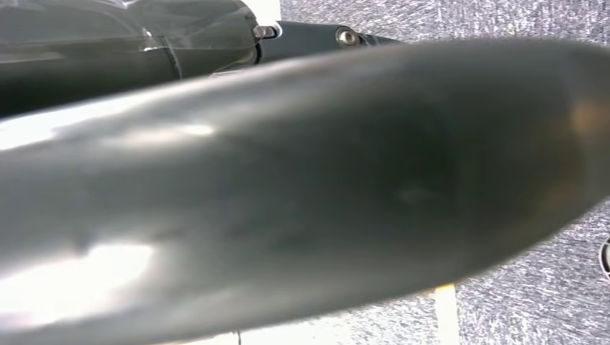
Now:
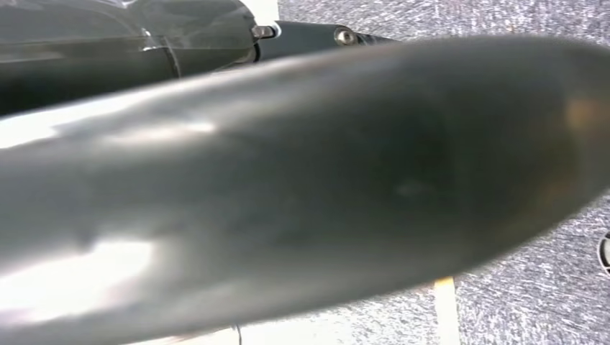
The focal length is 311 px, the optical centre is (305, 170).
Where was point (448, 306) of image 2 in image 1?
[449, 310]
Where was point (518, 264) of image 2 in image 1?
[519, 269]
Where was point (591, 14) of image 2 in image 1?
[594, 19]
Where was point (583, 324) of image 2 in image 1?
[584, 329]
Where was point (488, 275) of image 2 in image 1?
[488, 279]
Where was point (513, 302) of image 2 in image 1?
[514, 307]
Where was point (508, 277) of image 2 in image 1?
[509, 281]
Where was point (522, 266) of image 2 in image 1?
[523, 270]
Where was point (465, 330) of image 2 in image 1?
[466, 334]
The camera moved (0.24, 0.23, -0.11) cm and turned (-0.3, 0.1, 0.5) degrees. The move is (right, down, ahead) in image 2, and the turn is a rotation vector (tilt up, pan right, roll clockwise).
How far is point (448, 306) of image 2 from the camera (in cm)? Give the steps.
In image 1: (449, 310)
Lens distortion: small
Corrected for the turn = (449, 310) rotated by (0.3, -0.1, -0.5) degrees = (449, 307)
Shift in x = 449 - 448 = 1 px, too small to triangulate
Estimated depth ≈ 123.6 cm
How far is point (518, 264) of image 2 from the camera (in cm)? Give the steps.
In image 1: (519, 269)
Lens distortion: small
Corrected for the turn = (519, 269) rotated by (0.3, -0.1, -0.5) degrees = (519, 265)
Shift in x = 519 - 518 = 1 px, too small to triangulate
Estimated depth ≈ 106.3 cm
